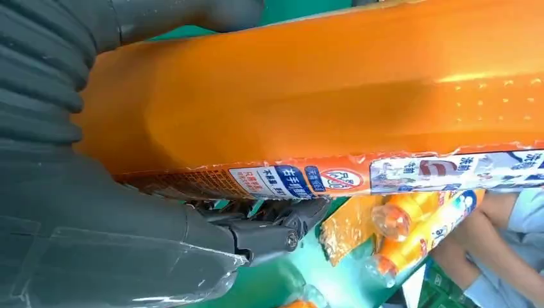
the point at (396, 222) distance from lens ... 0.42 meters
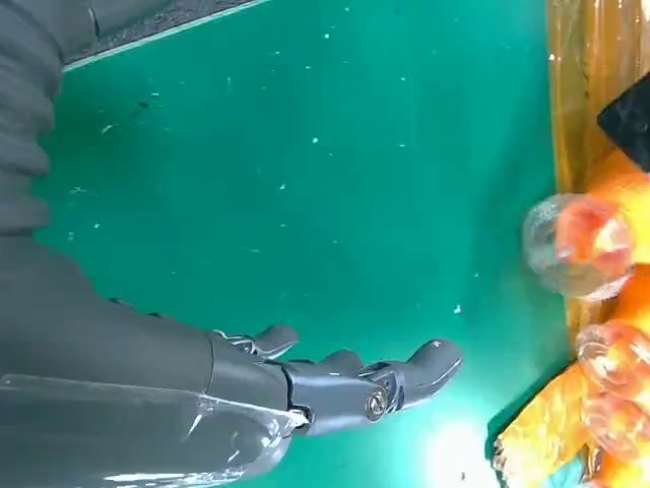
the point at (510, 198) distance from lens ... 0.27 meters
